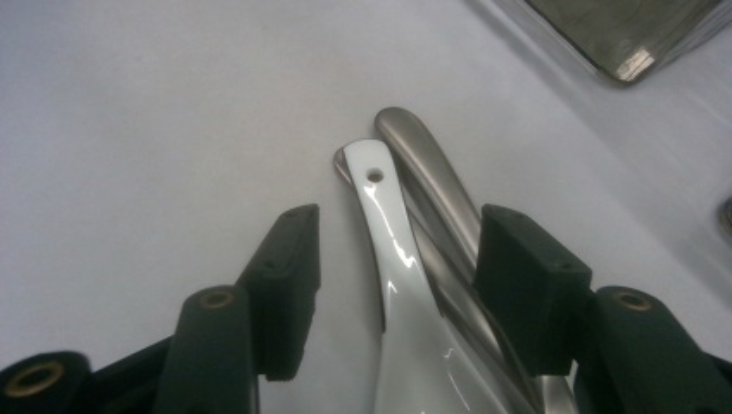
Work out how much farther the spot at (596,242) lies from the camera than the spot at (539,392) does. Give it in centimetres. Number only.
4.2
Along the viewing direction, how far away is the spot at (425,290)? Give it in centimetres. Number only.
11.2
What distance is the white spoon at (389,259) from the camera at? Give it in centimetres. Number only.
12.6
Which has more distance from the camera: the spot at (206,354) or the spot at (631,125)?
spot at (631,125)
Looking at this photo, what's the depth of the spot at (705,206)? Give it in centimetres. Number only.
14.3
How far is the spot at (425,290) from the white spoon at (389,259)? Give it in centimetres. Number only.
1.9
Work out how far the spot at (705,206) is from the spot at (631,125). Give it in centimetres. Number only.
4.1
Let me check the distance from the spot at (596,242) to the spot at (620,130). Give it in centimetres. Number only.
5.3
